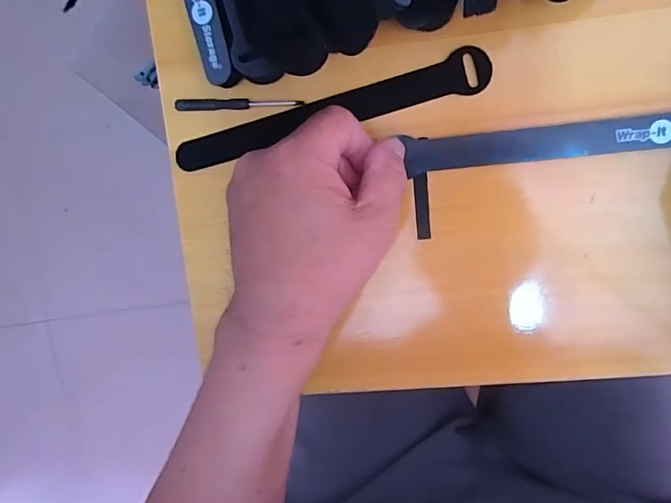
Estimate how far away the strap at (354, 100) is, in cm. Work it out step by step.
Edges: (181, 169), (491, 62)
Actual size parallel to the image plane ≈ 20.0 cm
Apparent size = √((491 - 181)² + (169 - 62)²) = 328 px
Focal length ≈ 460 px
Depth = focal length · actual size / apparent size = 460 · 20.0 / 328 = 28.0 cm
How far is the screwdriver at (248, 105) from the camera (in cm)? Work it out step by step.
Edges: (174, 106), (303, 101)
Actual size parallel to the image plane ≈ 7.9 cm
Apparent size = √((303 - 174)² + (106 - 101)²) = 129 px
Depth = focal length · actual size / apparent size = 460 · 7.9 / 129 = 28.2 cm
